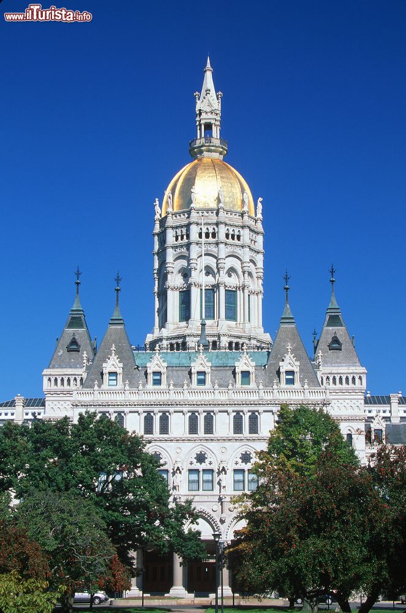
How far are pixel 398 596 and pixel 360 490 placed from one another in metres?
6.44

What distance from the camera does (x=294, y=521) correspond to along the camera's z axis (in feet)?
218

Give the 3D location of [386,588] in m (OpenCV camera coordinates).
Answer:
(10.31, 15.84, 63.91)

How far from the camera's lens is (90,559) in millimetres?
69562

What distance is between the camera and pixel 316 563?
64312 millimetres

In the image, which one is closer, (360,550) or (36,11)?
(36,11)

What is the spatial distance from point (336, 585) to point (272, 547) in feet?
18.5

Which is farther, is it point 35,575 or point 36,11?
point 35,575

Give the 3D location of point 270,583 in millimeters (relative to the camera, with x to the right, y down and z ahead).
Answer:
(4060, 16515, 67812)

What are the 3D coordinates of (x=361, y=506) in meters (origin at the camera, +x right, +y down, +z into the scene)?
(9.16, 11.51, 65.56)

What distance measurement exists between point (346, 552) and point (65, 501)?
1934cm

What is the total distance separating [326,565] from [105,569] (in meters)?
15.2

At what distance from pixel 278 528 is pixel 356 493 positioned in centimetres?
524

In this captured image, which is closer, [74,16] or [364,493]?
[74,16]

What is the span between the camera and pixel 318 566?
6431cm

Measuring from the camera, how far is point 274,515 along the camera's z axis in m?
69.8

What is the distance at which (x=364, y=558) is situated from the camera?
6412cm

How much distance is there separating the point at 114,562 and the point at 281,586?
13.0 m

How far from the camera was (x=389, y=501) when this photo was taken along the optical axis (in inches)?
2601

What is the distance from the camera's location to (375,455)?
71.0m

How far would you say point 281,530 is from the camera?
6731 cm
